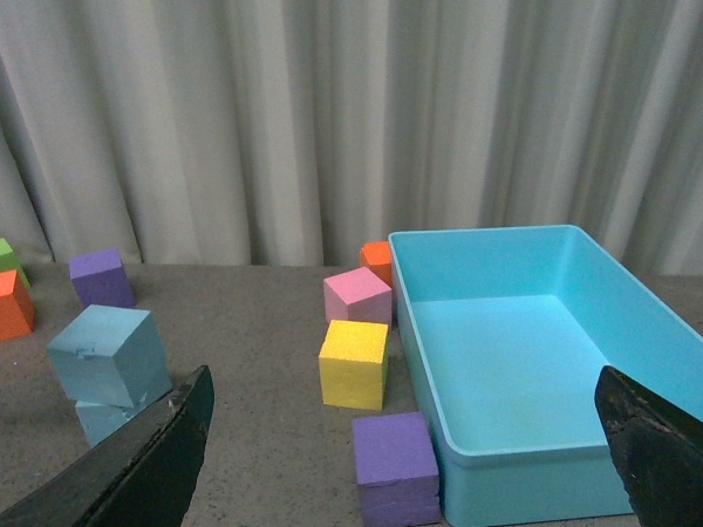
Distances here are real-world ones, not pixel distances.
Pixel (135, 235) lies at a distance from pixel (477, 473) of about 24.4 inches.
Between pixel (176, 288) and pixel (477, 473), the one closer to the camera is pixel (477, 473).
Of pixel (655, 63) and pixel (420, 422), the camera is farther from pixel (655, 63).
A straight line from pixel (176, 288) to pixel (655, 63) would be 27.1 inches long.
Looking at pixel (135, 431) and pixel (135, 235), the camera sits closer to pixel (135, 431).
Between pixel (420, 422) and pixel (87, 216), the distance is 22.4 inches.
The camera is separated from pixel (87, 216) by 26.5 inches.
